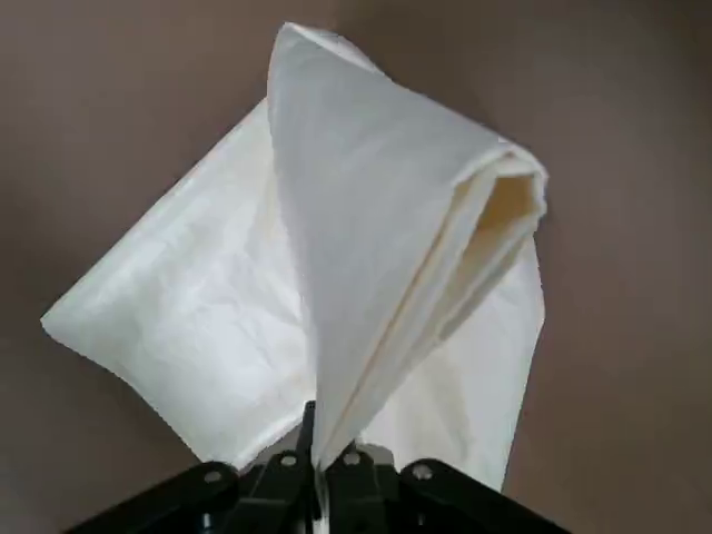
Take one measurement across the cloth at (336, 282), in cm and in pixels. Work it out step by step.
Actual span ≈ 35.4 cm
Opposite edges: (196, 167), (513, 427)
Span in the image = √((513 − 196)² + (427 − 167)²) = 410 px
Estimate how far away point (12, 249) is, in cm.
40.5
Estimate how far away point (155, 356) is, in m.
0.417
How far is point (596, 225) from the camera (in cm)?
38.5
